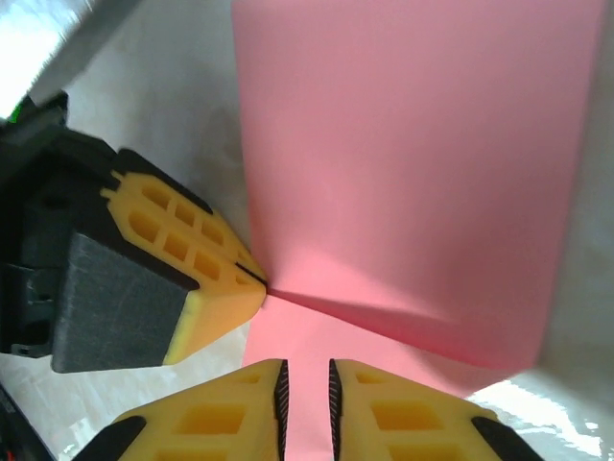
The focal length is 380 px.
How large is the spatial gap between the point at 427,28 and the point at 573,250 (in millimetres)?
66

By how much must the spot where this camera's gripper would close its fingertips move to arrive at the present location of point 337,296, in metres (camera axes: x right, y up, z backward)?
(0.010, 0.014, -0.035)

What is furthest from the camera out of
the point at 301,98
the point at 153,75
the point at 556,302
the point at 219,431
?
the point at 153,75

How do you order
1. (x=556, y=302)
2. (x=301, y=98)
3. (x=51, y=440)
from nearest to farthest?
(x=556, y=302) → (x=301, y=98) → (x=51, y=440)

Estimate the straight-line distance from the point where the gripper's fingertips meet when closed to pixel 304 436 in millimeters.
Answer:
72

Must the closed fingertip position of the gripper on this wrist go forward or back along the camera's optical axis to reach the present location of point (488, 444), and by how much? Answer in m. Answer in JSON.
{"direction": "back", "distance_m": 0.038}

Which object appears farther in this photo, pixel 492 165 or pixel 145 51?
pixel 145 51

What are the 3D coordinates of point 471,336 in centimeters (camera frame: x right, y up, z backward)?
(4.6, -2.8, -10.4)

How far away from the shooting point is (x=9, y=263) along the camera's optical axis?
3.93 inches

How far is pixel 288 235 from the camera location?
137 mm

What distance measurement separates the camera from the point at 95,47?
0.631 ft

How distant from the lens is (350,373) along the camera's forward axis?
80 mm

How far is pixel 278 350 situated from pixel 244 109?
3.67 inches

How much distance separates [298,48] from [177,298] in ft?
0.28

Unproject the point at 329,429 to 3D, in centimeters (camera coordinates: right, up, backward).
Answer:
(0.8, -7.3, -14.0)

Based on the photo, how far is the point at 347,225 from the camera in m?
0.12

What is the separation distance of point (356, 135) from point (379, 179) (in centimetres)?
1.5

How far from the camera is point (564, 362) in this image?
92 mm

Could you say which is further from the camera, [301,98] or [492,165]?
[301,98]

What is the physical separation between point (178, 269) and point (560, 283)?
101mm

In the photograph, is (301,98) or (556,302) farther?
(301,98)

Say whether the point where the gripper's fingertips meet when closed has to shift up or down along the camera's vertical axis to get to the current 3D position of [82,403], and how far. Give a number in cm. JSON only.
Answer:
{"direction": "down", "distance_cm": 9.3}

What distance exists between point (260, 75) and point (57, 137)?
0.223 feet

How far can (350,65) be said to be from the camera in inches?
4.41

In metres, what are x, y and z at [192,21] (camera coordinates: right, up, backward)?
(-0.045, 0.084, -0.148)

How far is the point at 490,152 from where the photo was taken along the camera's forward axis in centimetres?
9.4

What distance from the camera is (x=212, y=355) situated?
17.6 cm
